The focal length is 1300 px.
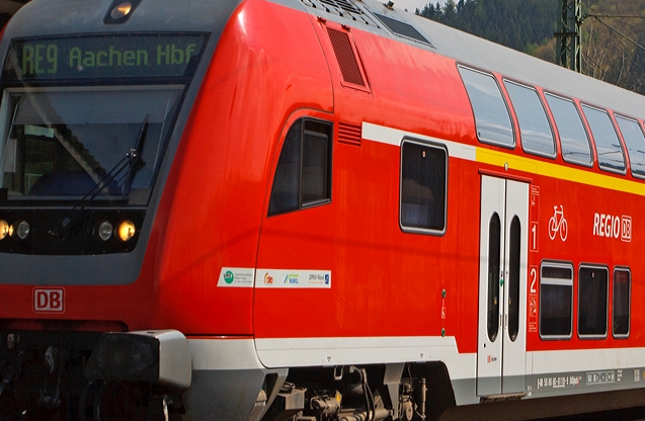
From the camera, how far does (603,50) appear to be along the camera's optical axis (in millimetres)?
48005

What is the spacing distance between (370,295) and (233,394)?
166cm

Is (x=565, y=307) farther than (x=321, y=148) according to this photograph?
Yes

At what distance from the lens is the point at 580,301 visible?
12.9 meters

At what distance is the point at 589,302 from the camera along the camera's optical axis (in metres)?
13.1

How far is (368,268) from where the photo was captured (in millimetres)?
9788

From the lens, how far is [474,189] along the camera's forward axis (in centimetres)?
1113

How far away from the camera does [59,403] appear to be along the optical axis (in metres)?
8.70

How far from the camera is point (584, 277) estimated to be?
13.0 metres

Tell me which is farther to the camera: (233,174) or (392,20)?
(392,20)

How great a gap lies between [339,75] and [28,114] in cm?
224

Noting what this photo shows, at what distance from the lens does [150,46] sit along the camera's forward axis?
912 centimetres

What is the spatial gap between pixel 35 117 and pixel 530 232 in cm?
481

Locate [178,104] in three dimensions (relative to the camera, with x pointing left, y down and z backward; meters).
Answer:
(0.96, -0.71, -8.77)

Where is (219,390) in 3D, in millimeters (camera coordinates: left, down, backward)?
(663, 1158, -8513)

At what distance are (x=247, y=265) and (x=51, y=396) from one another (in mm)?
1548

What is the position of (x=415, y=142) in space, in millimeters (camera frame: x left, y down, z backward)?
(-745, -547, -10408)

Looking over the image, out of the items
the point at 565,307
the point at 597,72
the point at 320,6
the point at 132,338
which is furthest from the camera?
the point at 597,72

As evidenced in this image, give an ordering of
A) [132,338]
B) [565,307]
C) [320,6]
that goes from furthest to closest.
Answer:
1. [565,307]
2. [320,6]
3. [132,338]

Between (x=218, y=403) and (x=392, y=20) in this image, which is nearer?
(x=218, y=403)

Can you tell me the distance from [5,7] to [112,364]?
21.1ft

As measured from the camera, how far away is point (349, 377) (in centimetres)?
991

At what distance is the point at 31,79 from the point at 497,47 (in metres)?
5.24
